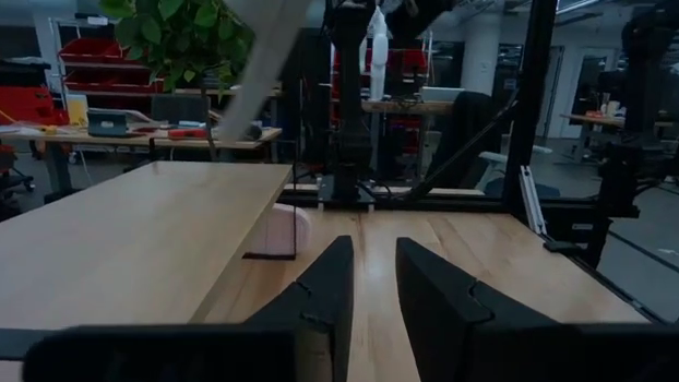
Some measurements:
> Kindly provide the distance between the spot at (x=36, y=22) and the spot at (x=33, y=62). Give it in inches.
71.1 inches or so.
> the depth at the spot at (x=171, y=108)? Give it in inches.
That's 107.2 inches.
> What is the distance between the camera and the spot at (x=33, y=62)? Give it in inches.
Close to 118.6 inches.
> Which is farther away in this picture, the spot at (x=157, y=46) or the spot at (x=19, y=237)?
It's the spot at (x=157, y=46).
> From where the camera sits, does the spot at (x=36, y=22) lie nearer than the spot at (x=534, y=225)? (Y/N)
N
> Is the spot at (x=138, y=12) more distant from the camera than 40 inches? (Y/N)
N
